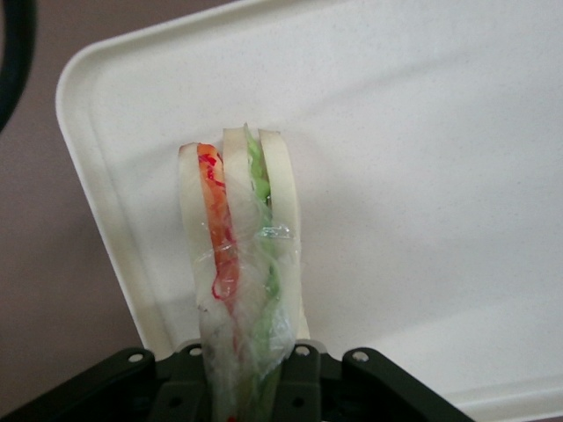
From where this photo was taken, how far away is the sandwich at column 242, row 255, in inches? The depth is 4.9 inches.
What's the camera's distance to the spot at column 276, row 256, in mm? It's about 127 millimeters away.
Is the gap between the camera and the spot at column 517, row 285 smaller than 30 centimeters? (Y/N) Y
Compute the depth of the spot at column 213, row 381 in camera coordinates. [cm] Roughly 10.5 centimeters.
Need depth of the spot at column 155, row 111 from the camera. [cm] 18.2 centimeters or so.
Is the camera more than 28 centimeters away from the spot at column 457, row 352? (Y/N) N
